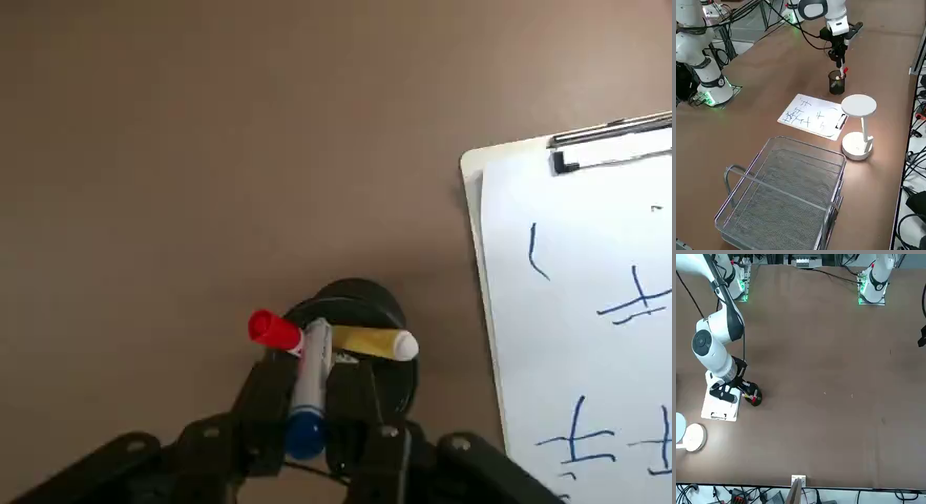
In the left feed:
Give me the depth of the yellow-orange pen located at column 374, row 343. Use centimetres. Round it. Write numbers in words.
Twenty-one centimetres.
The black pen holder located at column 363, row 304 and the metal clip located at column 610, row 146: distance? Use centimetres. Round it. Write numbers in words.
Twenty-two centimetres.
camera to the black pen holder located at column 363, row 304 distance pls
Use centimetres. Round it. Write numbers in words.
Twenty-three centimetres.
Tell me the distance from the viewpoint to point column 47, row 201. Use centimetres. Round it. Write numbers in words.
Thirty-five centimetres.
Figure out whether point column 229, row 124 or point column 387, row 379 is nearer the camera.
Point column 387, row 379.
Compute the depth of the metal clip located at column 610, row 146 in camera coordinates. Use centimetres. Round it. Write numbers in words.
Twenty-nine centimetres.
